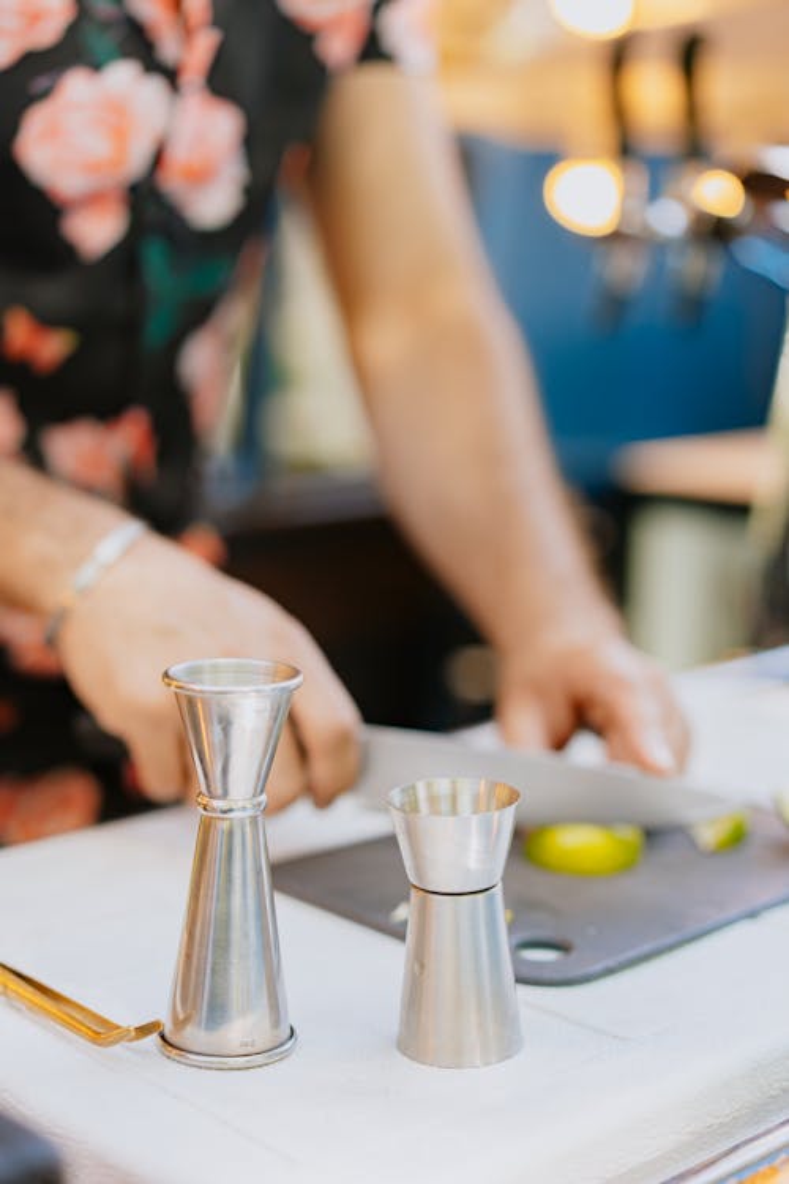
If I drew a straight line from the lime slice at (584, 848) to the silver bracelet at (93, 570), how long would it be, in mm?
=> 237 mm.
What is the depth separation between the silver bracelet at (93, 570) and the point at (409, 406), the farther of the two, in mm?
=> 347 mm.
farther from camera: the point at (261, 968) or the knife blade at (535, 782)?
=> The knife blade at (535, 782).
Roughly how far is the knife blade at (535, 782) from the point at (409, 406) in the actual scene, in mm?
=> 366 mm.
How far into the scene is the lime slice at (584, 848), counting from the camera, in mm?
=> 1053 mm.
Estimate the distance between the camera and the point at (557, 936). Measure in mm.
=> 976 mm.
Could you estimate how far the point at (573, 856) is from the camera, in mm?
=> 1051 mm.
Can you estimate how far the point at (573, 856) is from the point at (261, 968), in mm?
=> 225 mm.
